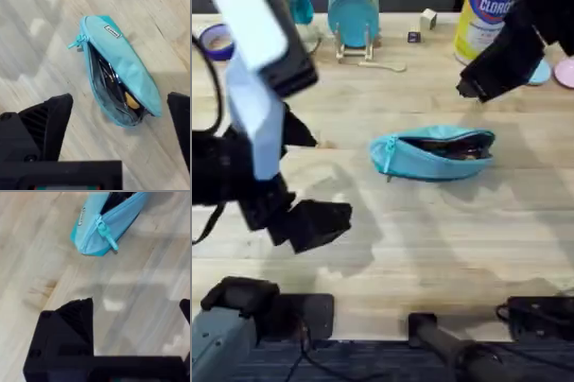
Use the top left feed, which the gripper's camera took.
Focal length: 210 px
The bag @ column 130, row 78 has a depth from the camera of 36.8 centimeters.
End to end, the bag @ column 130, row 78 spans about 23.0 centimeters.
